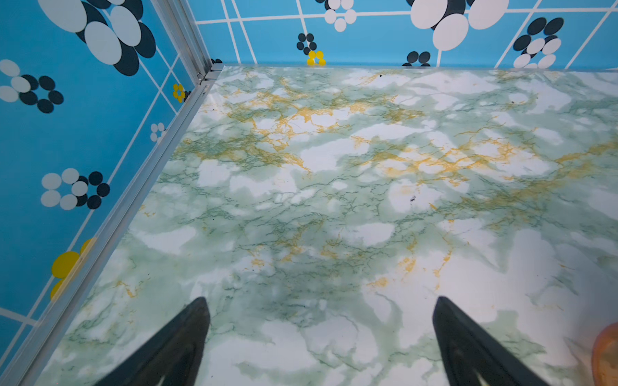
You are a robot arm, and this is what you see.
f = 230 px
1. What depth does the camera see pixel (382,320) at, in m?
0.205 meters
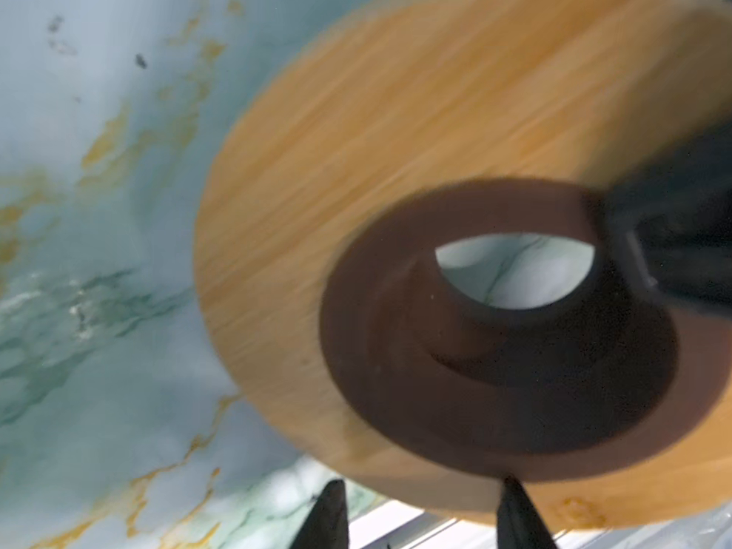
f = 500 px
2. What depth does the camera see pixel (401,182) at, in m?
0.064 meters
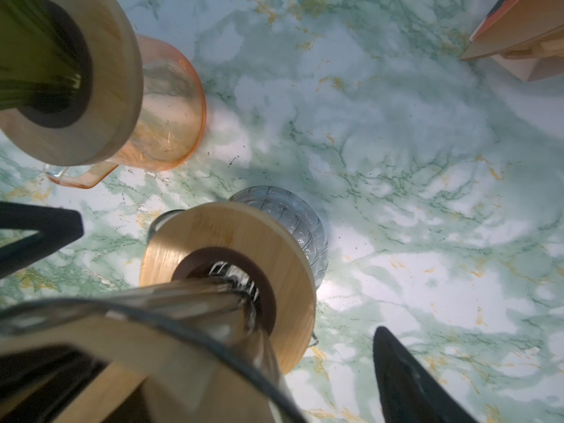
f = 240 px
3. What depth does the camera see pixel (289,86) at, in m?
0.199 meters
